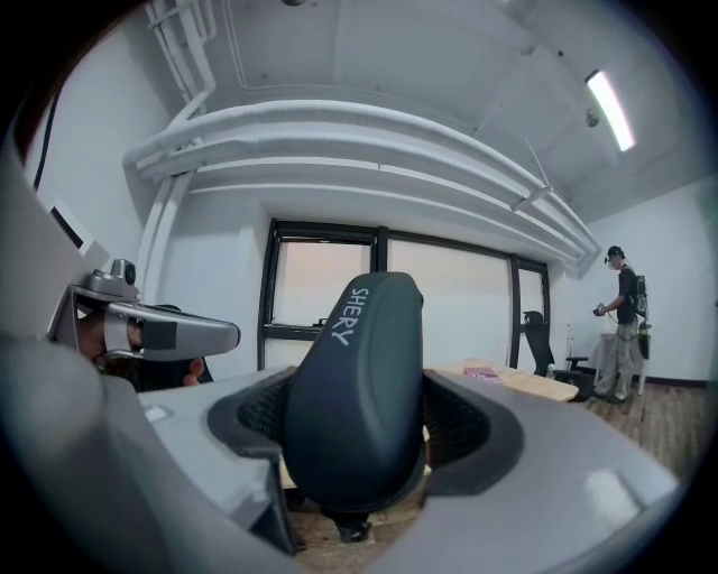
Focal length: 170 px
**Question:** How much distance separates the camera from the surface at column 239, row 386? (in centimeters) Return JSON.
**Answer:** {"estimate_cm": 6.9}

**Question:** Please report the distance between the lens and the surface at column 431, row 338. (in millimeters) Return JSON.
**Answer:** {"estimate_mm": 1468}

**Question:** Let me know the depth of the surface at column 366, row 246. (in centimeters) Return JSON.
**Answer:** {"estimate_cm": 145.9}

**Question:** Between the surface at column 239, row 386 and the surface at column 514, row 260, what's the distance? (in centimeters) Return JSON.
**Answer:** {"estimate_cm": 259.5}

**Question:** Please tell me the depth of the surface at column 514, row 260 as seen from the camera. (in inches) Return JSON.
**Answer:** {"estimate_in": 66.2}

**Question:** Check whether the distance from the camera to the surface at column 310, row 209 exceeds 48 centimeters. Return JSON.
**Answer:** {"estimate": true}

